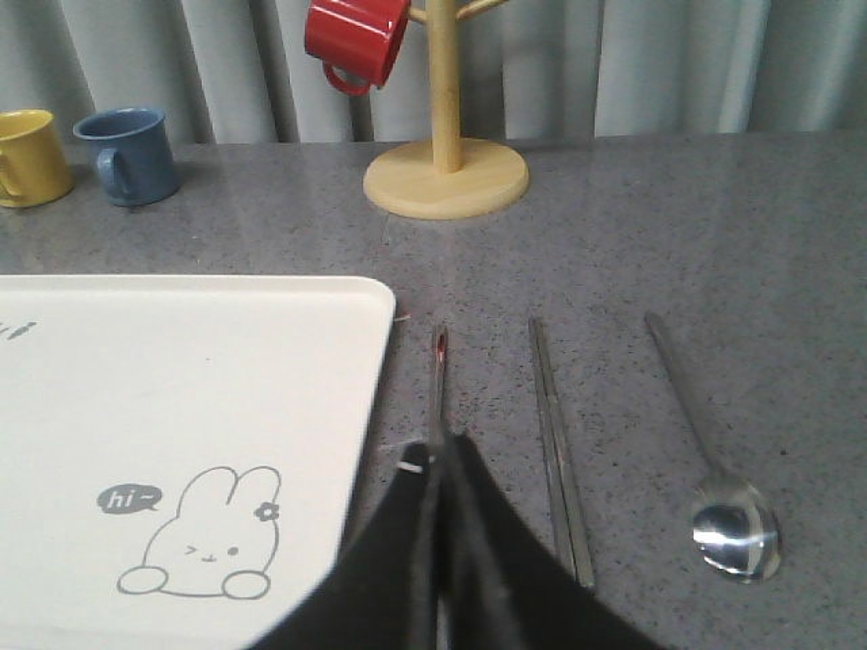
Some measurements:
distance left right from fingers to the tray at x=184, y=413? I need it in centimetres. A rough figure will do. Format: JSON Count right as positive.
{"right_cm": -14}
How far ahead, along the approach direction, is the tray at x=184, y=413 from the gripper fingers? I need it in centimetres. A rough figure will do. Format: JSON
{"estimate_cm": 23}
